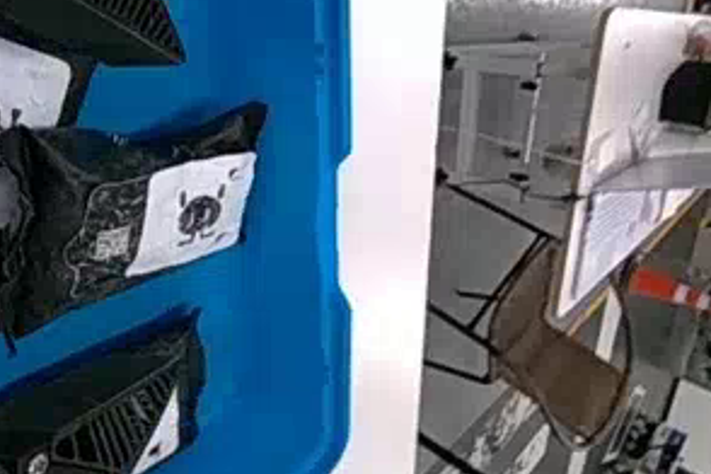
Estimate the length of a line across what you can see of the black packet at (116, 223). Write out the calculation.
Actual size: about 10.1 cm
Edges: (8, 235), (243, 210)
Size in pixels = sqrt((243 - 8)^2 + (235 - 210)^2) = 236 px
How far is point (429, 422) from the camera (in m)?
2.464
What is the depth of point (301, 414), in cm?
32.8
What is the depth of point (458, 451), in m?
2.830
